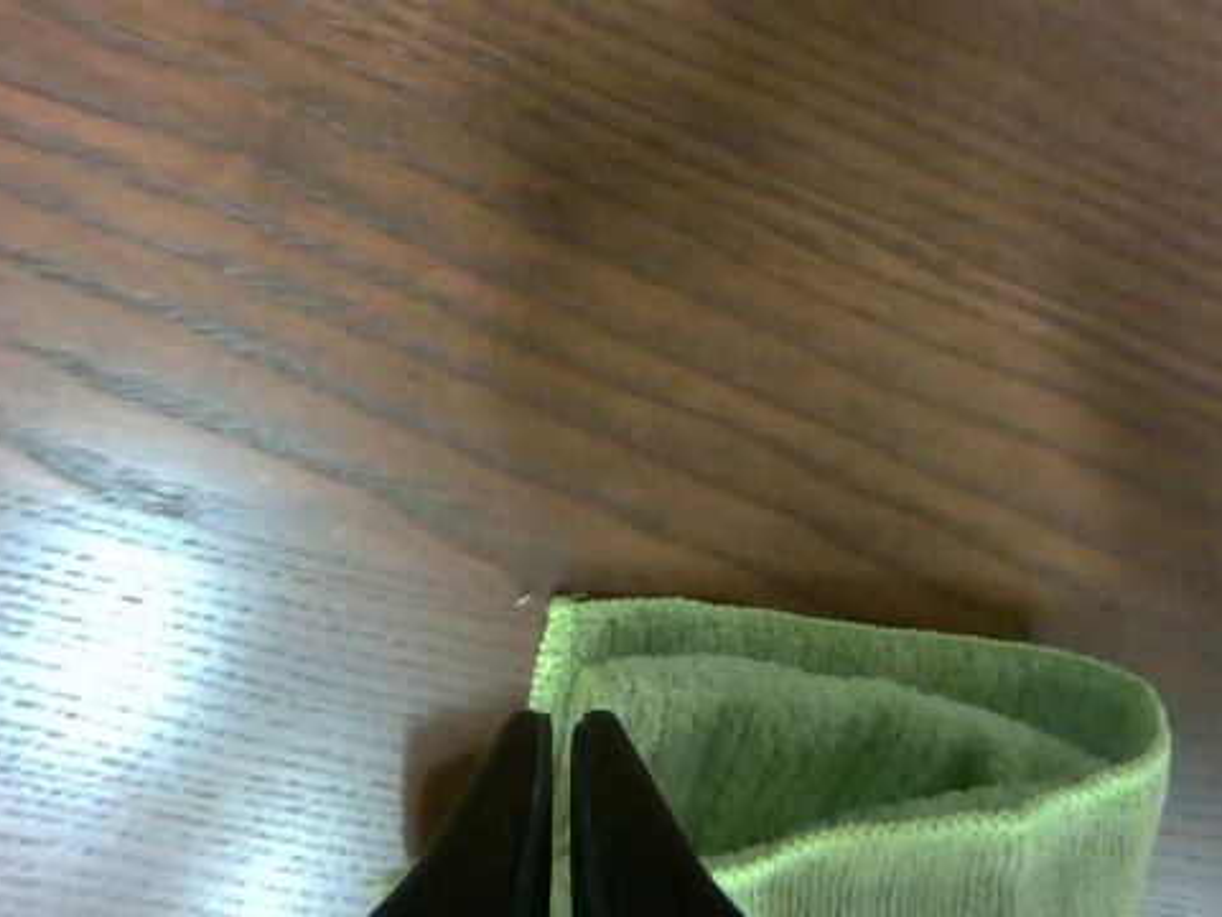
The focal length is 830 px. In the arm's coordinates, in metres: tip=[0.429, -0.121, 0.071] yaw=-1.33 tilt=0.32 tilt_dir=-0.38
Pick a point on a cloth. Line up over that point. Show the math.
Cloth: pixel (910, 773)
Spot straight below the gripper: (476, 544)
Error right in the picture ≈ 0.091 m
Error up in the picture ≈ -0.049 m
Picture right, in the arm's axes = (cos(yaw), sin(yaw)) = (cos(-1.33), sin(-1.33)) = (0.238, -0.971)
Picture up, in the arm's axes = (-sin(yaw), cos(yaw)) = (0.971, 0.238)
Move = error right · picture right + error up · picture up = 0.091 · (0.238, -0.971) + (-0.049) · (0.971, 0.238) = (-0.026, -0.100) m
New position = tip + move = (0.429, -0.121) + (-0.026, -0.100) = (0.403, -0.221) m
Distance to move = √((-0.026)² + (-0.100)²) = 0.103 m
Lined up to begin with (within 0.02 m)? 0.103 ≥ 0.02, so no
